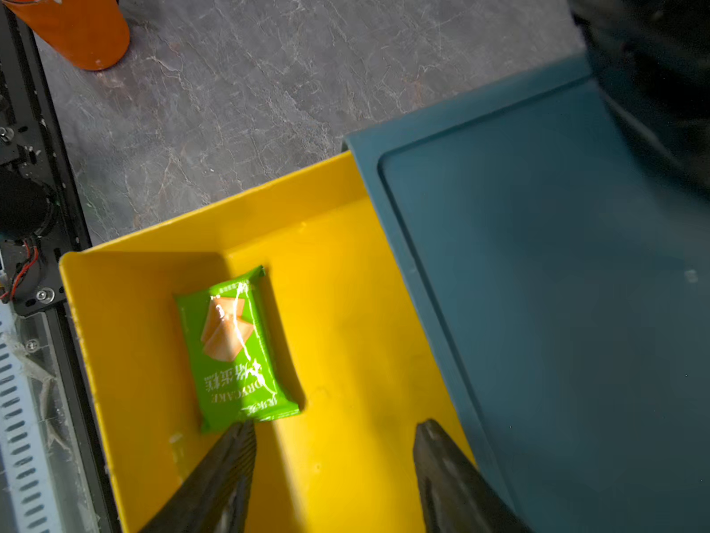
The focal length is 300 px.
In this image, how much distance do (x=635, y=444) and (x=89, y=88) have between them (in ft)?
1.748

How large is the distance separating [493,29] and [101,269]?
48.6 centimetres

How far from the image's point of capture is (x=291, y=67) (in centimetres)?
35.9

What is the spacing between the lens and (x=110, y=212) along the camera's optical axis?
0.315 meters

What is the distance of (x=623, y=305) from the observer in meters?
0.114

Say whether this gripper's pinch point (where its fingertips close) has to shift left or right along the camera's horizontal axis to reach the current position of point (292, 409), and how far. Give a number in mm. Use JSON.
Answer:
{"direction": "left", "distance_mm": 28}

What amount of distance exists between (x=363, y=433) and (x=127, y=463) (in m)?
0.107

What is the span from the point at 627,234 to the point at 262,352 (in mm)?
164

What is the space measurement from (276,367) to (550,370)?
0.404 ft

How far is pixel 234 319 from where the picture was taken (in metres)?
0.157

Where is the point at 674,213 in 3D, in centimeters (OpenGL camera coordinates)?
(12.0, 1.9, -12.1)

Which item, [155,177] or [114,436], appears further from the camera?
[155,177]

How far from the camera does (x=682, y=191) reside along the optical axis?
0.402 feet

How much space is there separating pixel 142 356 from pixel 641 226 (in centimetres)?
21.1

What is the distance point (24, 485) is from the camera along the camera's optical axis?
26.8 centimetres

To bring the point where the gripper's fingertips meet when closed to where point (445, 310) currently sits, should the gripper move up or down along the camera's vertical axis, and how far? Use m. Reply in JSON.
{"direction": "up", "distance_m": 0.036}

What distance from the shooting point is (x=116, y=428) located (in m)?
0.106

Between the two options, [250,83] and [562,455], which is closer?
[562,455]

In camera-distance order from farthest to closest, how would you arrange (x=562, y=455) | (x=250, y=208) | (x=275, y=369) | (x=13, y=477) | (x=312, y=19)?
(x=312, y=19) > (x=13, y=477) > (x=275, y=369) > (x=250, y=208) > (x=562, y=455)

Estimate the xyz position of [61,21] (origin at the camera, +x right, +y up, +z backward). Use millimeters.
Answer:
(-291, 226, -273)

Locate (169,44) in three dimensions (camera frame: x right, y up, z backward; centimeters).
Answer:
(-22.9, 25.5, -34.9)

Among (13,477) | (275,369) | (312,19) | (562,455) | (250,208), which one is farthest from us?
(312,19)

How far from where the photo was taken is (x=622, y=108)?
4.71 inches

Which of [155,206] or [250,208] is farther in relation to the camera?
[155,206]

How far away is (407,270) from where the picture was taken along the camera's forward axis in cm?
10.5

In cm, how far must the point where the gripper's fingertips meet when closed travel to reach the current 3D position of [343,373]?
7.1

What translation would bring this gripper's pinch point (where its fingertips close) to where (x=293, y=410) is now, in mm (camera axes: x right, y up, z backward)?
(-27, -21, -61)
